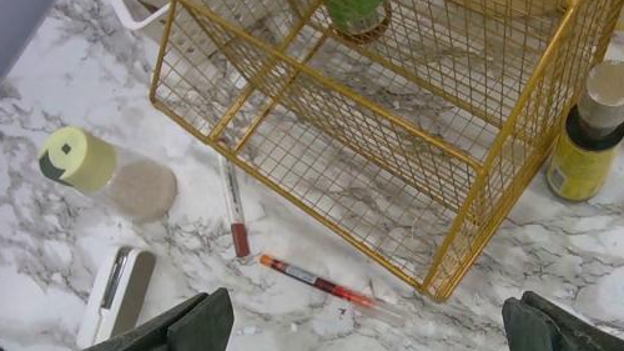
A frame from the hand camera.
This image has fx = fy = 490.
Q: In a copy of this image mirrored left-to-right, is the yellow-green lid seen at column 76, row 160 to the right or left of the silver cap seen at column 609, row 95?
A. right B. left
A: A
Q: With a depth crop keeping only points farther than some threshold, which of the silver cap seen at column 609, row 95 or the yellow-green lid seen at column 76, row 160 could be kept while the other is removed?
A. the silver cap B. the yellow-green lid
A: B
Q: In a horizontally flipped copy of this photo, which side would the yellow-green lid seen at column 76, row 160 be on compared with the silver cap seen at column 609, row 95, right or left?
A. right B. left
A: A
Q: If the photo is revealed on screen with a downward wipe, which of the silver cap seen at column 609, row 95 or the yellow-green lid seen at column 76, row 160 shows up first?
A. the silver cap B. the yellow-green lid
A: A
